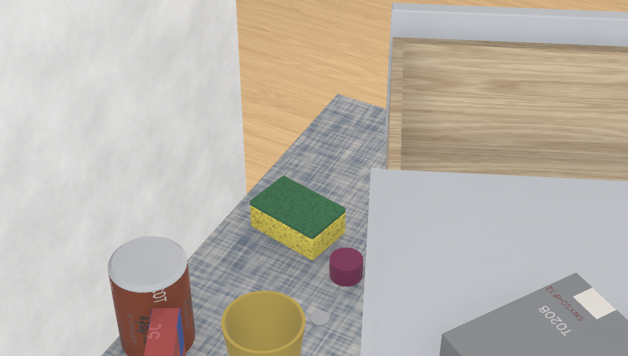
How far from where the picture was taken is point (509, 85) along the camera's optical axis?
78.6 cm

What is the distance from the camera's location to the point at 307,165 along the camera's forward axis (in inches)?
48.82

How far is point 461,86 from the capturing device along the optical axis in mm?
789

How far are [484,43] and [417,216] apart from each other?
24.1cm

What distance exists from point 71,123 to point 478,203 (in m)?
0.652

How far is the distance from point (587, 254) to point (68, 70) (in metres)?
0.692

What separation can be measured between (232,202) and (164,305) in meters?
0.601

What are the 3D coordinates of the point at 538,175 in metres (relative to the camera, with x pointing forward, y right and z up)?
(0.801, 0.175, 0.002)

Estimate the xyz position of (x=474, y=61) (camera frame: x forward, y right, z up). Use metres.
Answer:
(0.774, 0.121, 0.087)

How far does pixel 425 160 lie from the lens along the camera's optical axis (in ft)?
2.676

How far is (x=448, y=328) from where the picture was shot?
0.509 metres

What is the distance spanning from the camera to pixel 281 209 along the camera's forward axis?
112.1 centimetres

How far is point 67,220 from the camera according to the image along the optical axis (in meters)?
1.171

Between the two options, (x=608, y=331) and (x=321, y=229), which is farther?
(x=321, y=229)

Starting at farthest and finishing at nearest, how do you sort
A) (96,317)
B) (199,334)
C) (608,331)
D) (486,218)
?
(96,317) > (199,334) > (486,218) > (608,331)

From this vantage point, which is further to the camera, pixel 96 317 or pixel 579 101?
pixel 96 317

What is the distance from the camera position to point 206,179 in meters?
1.447
